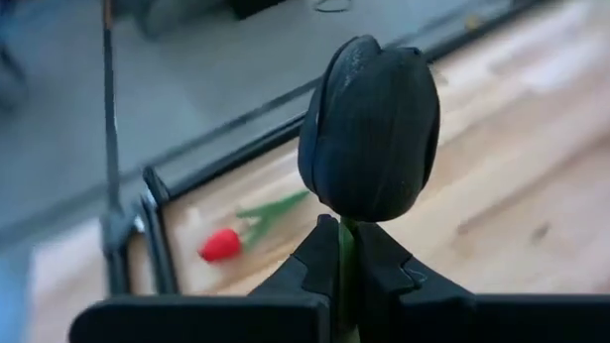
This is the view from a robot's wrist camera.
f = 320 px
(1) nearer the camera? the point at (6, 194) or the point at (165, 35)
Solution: The point at (6, 194).
